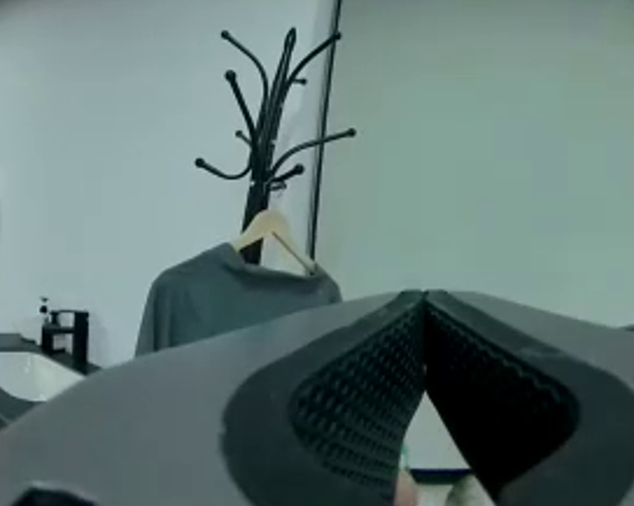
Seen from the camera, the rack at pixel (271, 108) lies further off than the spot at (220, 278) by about 15 centimeters.
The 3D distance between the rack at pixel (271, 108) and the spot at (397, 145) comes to 54 centimeters.
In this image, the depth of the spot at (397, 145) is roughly 117 centimeters.
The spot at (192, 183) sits 121 centimeters from the camera.
